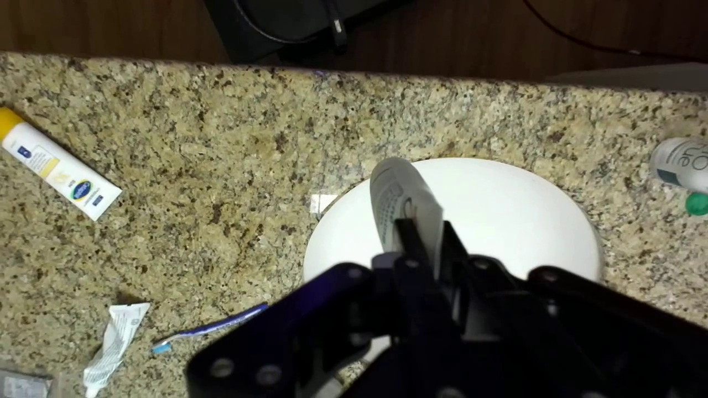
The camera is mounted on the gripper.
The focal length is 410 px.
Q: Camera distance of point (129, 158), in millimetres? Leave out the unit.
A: 525
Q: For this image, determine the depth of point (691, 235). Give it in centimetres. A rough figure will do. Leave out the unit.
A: 55
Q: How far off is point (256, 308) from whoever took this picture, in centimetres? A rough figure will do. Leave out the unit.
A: 57
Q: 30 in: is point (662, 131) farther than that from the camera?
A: nope
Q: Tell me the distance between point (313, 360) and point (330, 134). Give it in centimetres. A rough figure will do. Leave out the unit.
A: 44
